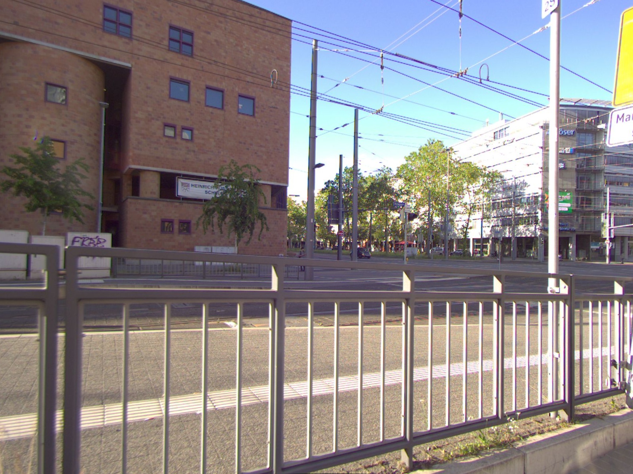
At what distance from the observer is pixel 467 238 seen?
239ft

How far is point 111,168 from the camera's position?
31828 mm

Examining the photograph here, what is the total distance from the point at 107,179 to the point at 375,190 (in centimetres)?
3753

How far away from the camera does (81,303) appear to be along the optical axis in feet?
27.4

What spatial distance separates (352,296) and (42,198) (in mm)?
18033

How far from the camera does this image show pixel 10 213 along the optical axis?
2414 cm

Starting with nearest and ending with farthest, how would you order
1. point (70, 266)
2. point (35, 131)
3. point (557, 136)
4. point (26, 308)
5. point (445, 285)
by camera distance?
point (557, 136) < point (26, 308) < point (70, 266) < point (445, 285) < point (35, 131)

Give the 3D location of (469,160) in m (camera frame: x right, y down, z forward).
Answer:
(24.14, -11.64, 60.40)

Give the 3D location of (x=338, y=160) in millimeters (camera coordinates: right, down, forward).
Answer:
(2534, -8360, 44196)

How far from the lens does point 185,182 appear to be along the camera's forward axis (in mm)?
29190

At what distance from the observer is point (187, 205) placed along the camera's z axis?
2905 centimetres

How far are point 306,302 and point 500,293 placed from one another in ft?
20.5

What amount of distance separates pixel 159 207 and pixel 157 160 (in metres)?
3.16

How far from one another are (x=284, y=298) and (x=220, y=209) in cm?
1616

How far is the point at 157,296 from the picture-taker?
1000cm

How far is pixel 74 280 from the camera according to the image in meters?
10.0

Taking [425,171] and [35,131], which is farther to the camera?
[425,171]

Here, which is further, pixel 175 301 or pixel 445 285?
pixel 445 285

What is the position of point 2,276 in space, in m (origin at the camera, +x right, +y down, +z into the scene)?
(-8.78, 1.07, 11.26)

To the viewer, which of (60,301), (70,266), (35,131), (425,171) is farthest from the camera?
(425,171)

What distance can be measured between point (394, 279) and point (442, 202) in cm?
5216

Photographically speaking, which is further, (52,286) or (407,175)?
(407,175)

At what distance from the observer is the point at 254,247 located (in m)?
31.7
